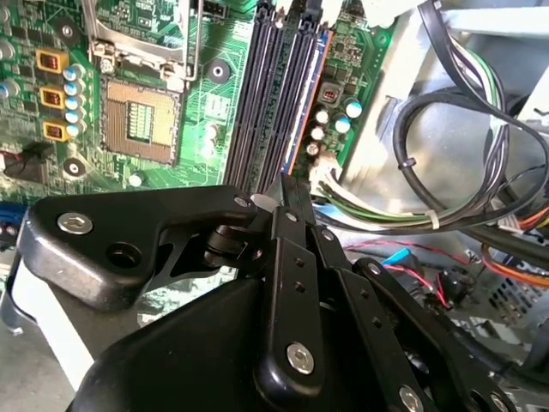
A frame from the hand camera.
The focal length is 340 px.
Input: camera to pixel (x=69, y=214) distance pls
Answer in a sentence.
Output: Pixel (x=69, y=214) has a depth from the camera of 0.071 metres.
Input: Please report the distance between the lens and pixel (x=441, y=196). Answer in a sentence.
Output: From the lens, pixel (x=441, y=196) is about 0.225 metres away.
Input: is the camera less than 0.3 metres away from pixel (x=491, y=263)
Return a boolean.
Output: True
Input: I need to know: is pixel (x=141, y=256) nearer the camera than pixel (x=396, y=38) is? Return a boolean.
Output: True
